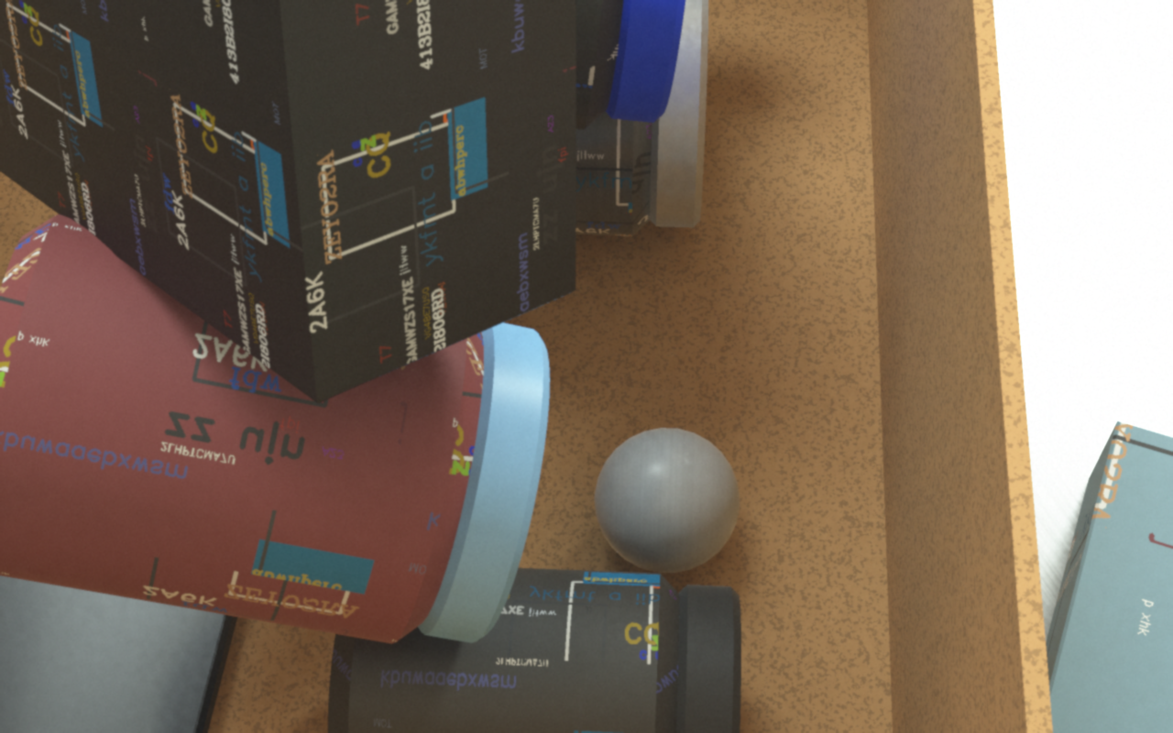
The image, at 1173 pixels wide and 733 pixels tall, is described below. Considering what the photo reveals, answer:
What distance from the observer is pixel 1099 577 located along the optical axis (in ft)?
1.536

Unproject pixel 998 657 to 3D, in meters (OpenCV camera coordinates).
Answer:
(0.077, 0.055, 0.339)

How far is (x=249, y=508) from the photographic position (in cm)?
37.0

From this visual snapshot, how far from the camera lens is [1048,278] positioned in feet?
1.831

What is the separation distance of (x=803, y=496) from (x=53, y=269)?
0.235 m

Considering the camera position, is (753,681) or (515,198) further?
(753,681)

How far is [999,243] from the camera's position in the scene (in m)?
0.362

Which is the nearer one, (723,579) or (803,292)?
(723,579)

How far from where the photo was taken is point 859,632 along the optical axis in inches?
19.61

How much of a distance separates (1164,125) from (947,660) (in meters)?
0.260

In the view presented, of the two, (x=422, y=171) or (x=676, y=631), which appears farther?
(x=676, y=631)

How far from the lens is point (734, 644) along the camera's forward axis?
0.431 meters

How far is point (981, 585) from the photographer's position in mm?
359

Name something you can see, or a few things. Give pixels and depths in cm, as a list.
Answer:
- ball (667, 500): 47.8 cm

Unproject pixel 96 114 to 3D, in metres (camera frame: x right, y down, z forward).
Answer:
(-0.097, -0.050, 0.360)

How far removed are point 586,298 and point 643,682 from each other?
0.531ft

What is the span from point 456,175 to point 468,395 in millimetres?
66

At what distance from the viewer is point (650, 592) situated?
0.441 metres
